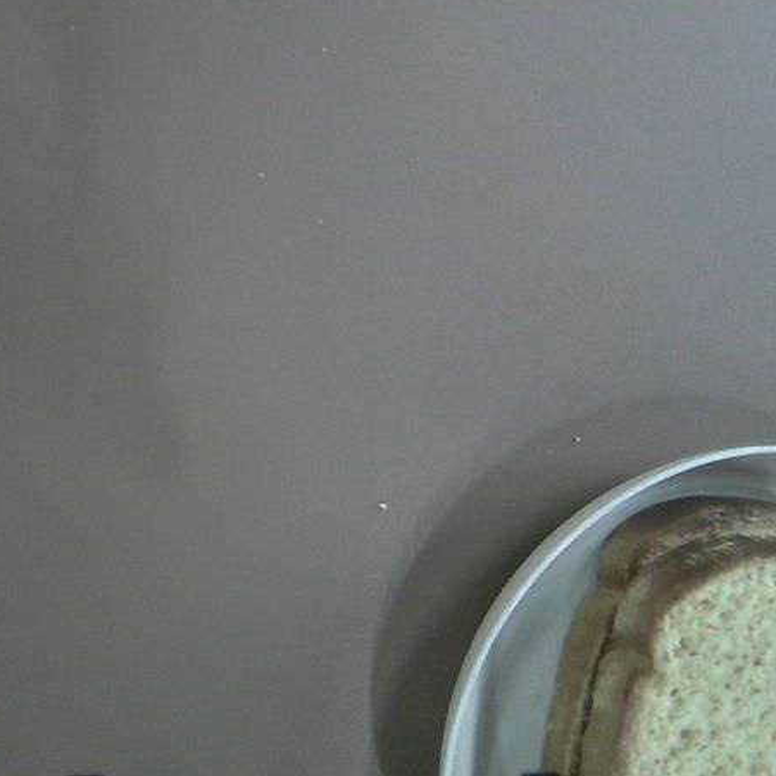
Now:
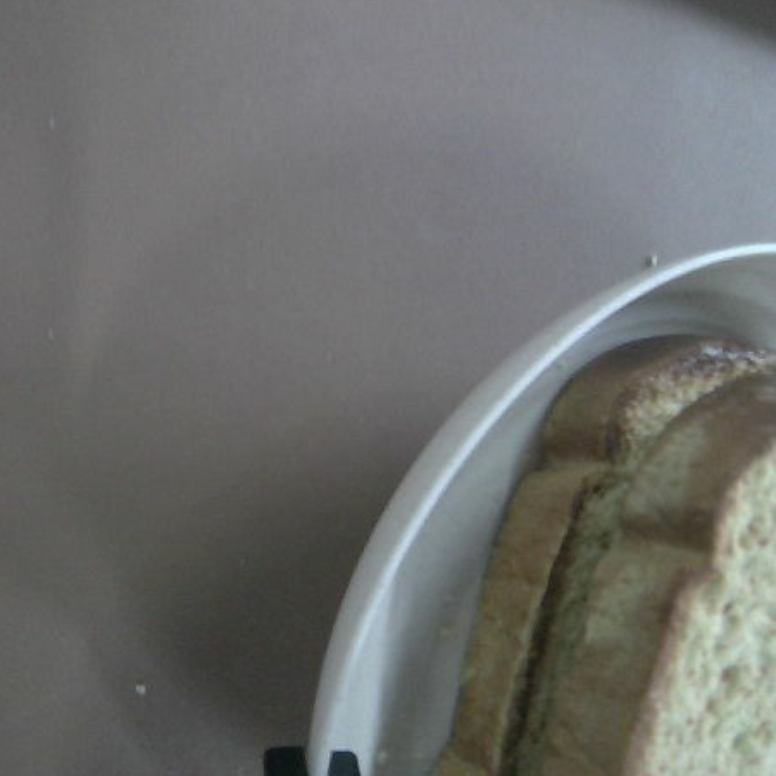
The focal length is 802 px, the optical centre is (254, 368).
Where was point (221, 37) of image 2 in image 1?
out of view
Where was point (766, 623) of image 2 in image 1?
moved
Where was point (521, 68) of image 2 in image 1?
out of view
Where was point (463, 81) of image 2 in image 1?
out of view
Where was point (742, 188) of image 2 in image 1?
out of view
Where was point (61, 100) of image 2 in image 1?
out of view
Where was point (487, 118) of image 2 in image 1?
out of view
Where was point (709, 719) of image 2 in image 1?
moved
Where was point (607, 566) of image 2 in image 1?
moved
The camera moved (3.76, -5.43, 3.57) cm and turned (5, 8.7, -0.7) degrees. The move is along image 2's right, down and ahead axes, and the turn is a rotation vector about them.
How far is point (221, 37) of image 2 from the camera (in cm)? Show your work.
Match in image 1: out of view, so can't triangulate
Depth ≈ 21.2 cm
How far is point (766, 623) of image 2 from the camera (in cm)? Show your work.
Match in image 1: it moved, so can't triangulate
Depth ≈ 14.4 cm
